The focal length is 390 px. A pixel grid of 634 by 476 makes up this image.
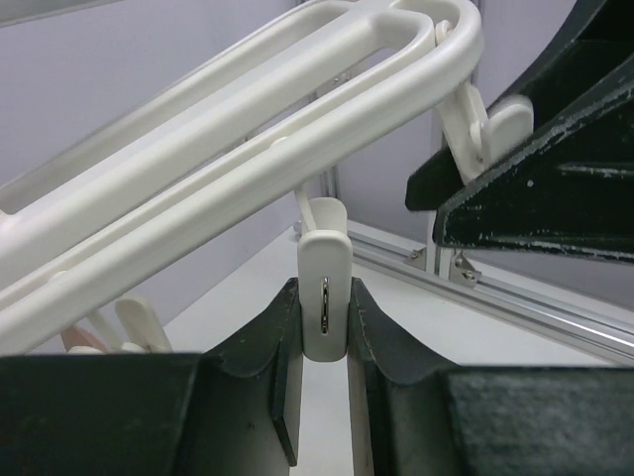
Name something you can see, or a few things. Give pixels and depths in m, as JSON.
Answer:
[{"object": "white clip", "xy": [324, 288], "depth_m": 0.109}]

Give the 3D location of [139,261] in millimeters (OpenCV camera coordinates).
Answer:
(-51, 6, 108)

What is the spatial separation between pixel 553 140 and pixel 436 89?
32mm

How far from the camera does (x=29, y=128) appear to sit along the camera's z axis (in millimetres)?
427

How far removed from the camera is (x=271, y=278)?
720 mm

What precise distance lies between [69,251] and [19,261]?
3.8cm

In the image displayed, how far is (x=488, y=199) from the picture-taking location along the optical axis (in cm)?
10.4

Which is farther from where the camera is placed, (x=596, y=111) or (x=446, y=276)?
(x=446, y=276)

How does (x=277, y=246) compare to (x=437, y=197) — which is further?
(x=277, y=246)

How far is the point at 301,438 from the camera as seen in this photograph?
476mm

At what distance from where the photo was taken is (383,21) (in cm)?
14.3

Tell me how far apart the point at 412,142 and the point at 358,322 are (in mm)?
657

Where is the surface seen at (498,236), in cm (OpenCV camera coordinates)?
(4.9, -0.1, 10.8)

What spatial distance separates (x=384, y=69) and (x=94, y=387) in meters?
0.101

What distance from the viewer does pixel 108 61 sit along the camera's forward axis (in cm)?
47.1

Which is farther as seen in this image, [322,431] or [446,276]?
[446,276]

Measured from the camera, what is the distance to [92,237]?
0.115 metres

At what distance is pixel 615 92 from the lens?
93 mm
